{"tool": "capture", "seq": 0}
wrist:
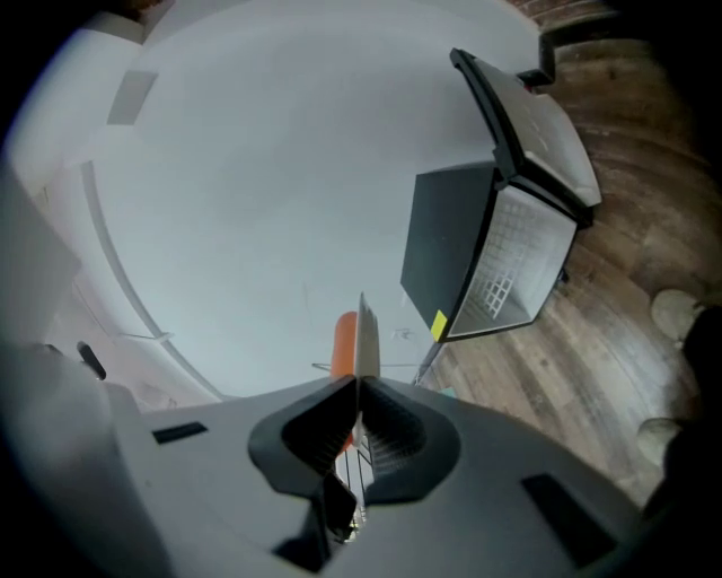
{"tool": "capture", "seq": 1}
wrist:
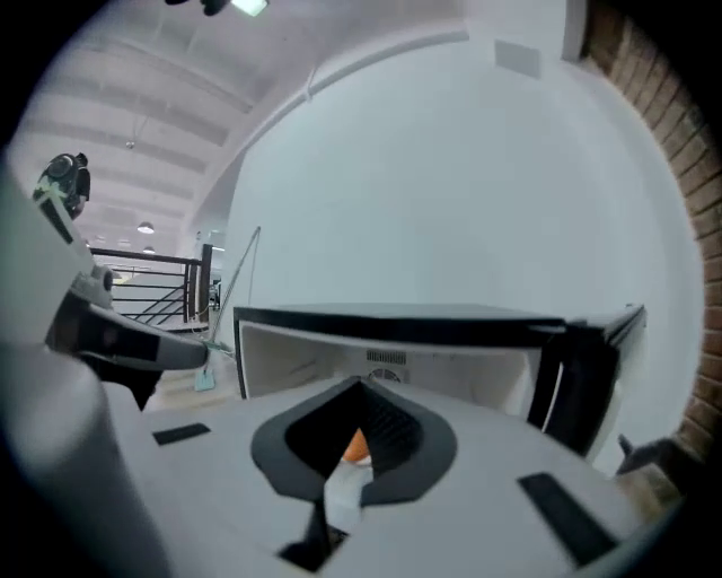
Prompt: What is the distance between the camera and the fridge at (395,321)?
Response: Approx. 5.2 in.

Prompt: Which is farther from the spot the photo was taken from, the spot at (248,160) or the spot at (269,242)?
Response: The spot at (248,160).

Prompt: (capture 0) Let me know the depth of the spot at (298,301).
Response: Approx. 30.7 in.

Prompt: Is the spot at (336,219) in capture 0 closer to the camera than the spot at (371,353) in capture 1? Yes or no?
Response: No.

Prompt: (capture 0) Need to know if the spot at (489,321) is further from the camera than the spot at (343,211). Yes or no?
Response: No.

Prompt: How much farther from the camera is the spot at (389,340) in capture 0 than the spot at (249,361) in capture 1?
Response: 30.9 in.

